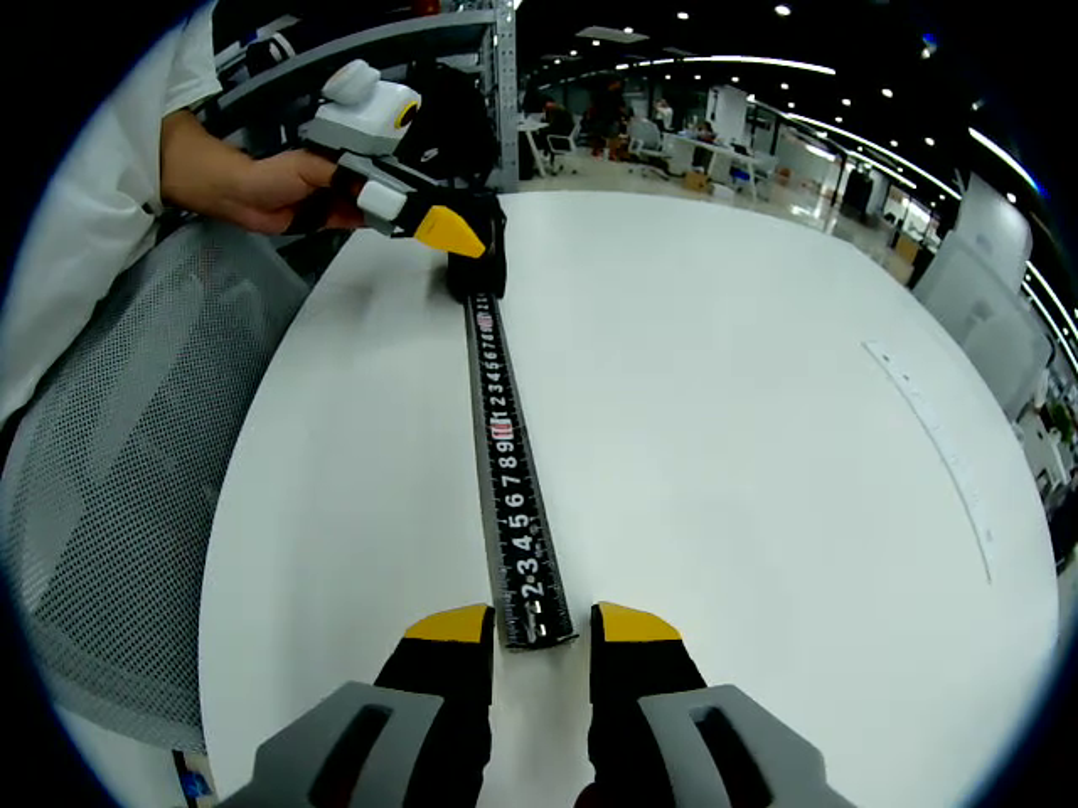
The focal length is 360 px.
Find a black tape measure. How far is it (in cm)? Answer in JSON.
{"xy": [533, 613], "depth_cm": 12.0}
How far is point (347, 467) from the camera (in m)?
0.169
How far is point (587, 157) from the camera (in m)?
3.911
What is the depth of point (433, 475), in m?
0.169
